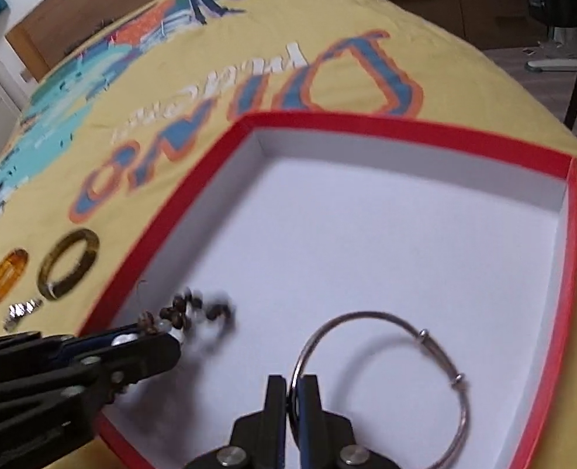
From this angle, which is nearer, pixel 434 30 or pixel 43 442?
pixel 43 442

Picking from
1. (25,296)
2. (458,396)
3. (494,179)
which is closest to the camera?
(458,396)

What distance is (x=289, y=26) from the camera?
534mm

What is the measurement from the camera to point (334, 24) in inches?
17.99

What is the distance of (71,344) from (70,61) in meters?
1.624

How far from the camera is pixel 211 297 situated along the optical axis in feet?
0.654

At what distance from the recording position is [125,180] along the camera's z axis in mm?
334

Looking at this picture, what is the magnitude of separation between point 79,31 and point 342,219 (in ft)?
6.374

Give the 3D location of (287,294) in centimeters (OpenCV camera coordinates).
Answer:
(-0.1, 3.1, 18.2)

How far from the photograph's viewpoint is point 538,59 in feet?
3.753

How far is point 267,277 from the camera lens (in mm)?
193

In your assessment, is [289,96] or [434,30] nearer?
[289,96]

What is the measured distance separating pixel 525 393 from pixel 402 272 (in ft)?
0.264

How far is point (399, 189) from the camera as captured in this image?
196 mm

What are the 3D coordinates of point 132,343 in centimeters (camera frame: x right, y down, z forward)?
(-6.8, 4.5, 14.0)

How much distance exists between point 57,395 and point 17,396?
19 mm

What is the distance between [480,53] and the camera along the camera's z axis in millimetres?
339
